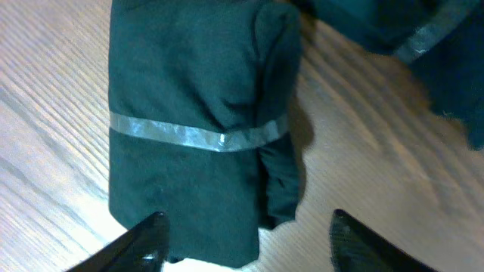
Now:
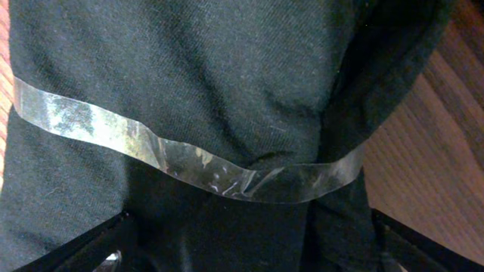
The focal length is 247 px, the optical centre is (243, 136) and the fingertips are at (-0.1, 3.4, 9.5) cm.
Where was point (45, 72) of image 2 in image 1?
[130, 108]
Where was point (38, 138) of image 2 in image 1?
[127, 140]
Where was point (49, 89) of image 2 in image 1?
[131, 116]
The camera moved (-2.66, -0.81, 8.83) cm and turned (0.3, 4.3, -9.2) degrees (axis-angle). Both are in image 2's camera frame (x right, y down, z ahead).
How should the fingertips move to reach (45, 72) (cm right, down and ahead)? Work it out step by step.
Same point in image 1: (130, 108)
Lens distortion: small
With the camera's turn undone = (130, 108) rotated by (-0.3, -4.3, 9.2) degrees = (113, 88)
Shift in x = 113 − 45 = 68 px
Pixels from centre = 113 − 243 = -130 px
Depth = (focal length × move right − pixels from centre × move ahead) ÷ shift = (247 × (-2.66) − (-130) × 8.83) ÷ 68 = (-657.02 − (-1147.9)) ÷ 68 = 490.88 ÷ 68 = 7.2 cm
Right of the camera = (x − centre x) × depth ÷ focal length = (45 − 243) × 7.2 ÷ 247 = -5.8 cm
Down from the camera = (y − centre y) × depth ÷ focal length = (72 − 136) × 7.2 ÷ 247 = -1.9 cm
Offset = (right, down, depth) − fingertips = (-5.8, -1.9, 7.2) − (-0.1, 3.4, 9.5) = (-5.7, -5.3, -2.3) cm
Between the fingers? no
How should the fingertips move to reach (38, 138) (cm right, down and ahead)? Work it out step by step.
Same point in image 1: (127, 140)
Lens distortion: small
With the camera's turn undone = (127, 140) rotated by (-0.3, -4.3, 9.2) degrees = (104, 121)
Shift in x = 104 − 38 = 66 px
Pixels from centre = 104 − 243 = -139 px
Depth = (focal length × move right − pixels from centre × move ahead) ÷ shift = (247 × (-2.66) − (-139) × 8.83) ÷ 66 = (-657.02 − (-1227.37)) ÷ 66 = 570.35 ÷ 66 = 8.6 cm
Right of the camera = (x − centre x) × depth ÷ focal length = (38 − 243) × 8.6 ÷ 247 = -7.1 cm
Down from the camera = (y − centre y) × depth ÷ focal length = (138 − 136) × 8.6 ÷ 247 = 0.1 cm
Offset = (right, down, depth) − fingertips = (-7.1, 0.1, 8.6) − (-0.1, 3.4, 9.5) = (-7.0, -3.3, -0.9) cm
Between the fingers? no
